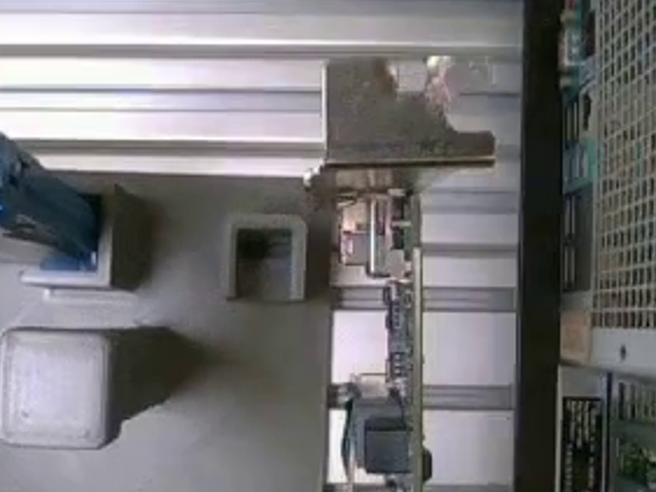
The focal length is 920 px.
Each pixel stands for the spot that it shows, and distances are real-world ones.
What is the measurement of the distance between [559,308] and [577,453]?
0.179 feet

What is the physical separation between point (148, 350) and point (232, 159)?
90mm

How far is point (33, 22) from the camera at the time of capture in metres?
0.38

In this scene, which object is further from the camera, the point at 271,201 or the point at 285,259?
the point at 271,201

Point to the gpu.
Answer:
(377, 406)

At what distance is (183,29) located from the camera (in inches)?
14.81

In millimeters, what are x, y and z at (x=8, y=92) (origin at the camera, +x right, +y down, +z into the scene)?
(-130, -63, 374)

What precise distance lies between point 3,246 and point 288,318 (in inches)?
4.50

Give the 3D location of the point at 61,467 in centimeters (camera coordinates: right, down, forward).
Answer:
(-10.4, 8.7, 35.1)

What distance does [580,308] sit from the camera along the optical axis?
320 millimetres

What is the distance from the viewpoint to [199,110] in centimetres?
37.3

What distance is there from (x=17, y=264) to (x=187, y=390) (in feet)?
0.28

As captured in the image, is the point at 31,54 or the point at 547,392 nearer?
the point at 547,392

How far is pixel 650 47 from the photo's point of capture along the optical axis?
0.27 m

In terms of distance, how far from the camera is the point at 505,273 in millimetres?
366

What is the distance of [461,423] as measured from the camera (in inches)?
14.19

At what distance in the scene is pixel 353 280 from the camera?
0.37 meters

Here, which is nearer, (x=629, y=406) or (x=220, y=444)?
(x=629, y=406)
